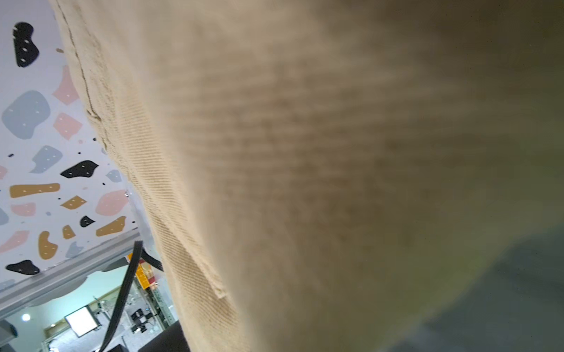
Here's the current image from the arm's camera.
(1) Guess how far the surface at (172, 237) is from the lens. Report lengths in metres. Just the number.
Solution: 0.151
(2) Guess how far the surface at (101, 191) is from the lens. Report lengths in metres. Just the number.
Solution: 0.423
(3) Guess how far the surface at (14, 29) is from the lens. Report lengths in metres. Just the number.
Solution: 0.253
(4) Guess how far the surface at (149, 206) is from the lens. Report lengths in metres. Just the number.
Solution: 0.159
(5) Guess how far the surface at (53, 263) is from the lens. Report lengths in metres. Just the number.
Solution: 0.446
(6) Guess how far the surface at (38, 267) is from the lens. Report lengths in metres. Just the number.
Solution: 0.433
